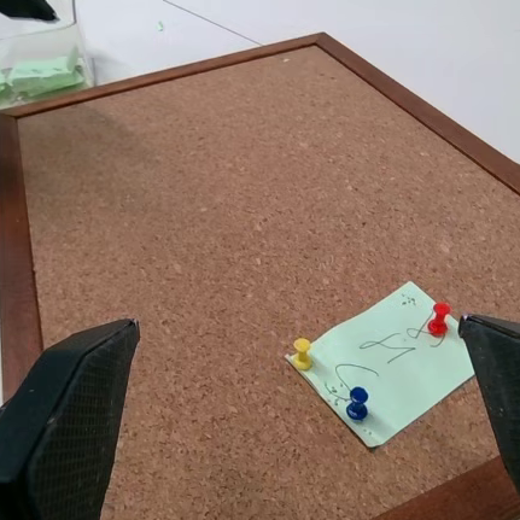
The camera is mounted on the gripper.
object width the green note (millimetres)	50
